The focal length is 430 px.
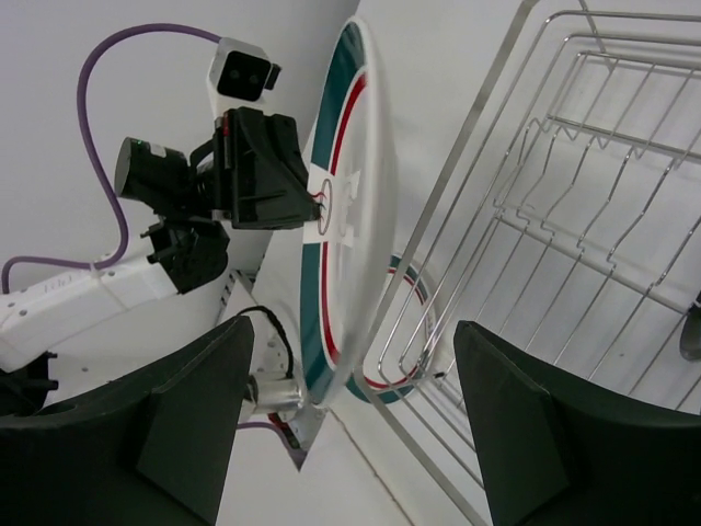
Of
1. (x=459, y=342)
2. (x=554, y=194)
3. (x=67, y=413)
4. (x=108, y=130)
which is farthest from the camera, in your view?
(x=108, y=130)

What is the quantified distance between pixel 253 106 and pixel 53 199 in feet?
1.751

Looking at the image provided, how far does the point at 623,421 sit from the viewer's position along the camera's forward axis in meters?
0.063

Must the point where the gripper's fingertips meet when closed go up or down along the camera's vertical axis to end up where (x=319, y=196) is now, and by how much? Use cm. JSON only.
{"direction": "up", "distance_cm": 7.4}

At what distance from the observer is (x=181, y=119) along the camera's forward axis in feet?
2.487

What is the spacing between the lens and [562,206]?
1.375ft

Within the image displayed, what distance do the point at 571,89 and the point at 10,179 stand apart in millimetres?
796

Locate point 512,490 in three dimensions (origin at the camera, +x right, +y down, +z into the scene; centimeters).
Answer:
(3.5, 5.0, 9.7)

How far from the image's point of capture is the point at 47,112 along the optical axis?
0.650 metres

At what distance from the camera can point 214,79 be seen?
36.2 centimetres

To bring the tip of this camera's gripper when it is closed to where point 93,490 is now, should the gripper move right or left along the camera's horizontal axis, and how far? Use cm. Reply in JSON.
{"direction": "left", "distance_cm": 3.5}

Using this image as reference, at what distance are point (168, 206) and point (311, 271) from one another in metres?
0.179

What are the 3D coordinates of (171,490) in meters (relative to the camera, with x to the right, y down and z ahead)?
(-0.038, 0.045, 0.086)

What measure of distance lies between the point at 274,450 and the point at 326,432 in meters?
0.158

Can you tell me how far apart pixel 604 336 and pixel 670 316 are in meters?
0.054

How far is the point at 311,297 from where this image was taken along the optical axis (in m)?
0.309

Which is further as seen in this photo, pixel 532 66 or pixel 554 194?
pixel 532 66

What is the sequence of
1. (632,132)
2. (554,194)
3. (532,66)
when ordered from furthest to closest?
(532,66), (554,194), (632,132)

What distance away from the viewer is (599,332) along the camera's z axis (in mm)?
382

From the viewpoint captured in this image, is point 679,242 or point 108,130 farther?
point 108,130

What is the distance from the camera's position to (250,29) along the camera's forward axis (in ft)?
2.433

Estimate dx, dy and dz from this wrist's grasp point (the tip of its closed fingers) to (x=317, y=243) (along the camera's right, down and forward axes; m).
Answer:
(-0.028, -0.040, 0.169)

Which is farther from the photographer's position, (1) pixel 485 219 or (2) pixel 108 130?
(2) pixel 108 130

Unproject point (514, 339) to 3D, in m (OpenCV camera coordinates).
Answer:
(0.160, 0.073, 0.442)

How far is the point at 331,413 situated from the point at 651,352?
433mm

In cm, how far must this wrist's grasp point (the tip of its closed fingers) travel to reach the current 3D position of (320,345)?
13.1

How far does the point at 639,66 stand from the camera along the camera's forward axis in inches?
15.02
